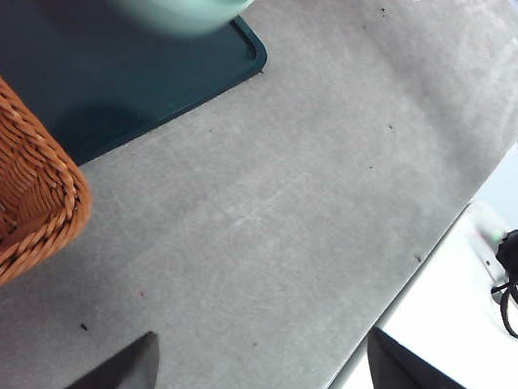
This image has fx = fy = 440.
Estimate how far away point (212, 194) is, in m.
0.373
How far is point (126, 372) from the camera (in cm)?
9.8
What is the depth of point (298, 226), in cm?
40.1
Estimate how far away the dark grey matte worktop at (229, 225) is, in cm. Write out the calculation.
Physical size ≈ 25.2 cm
Opposite edges: (133, 142), (360, 339)
Size in pixels = √((360 - 133)² + (339 - 142)²) = 301 px
Distance from the camera = focal length · physical size / size in pixels = 440 · 25.2 / 301 = 36.8 cm
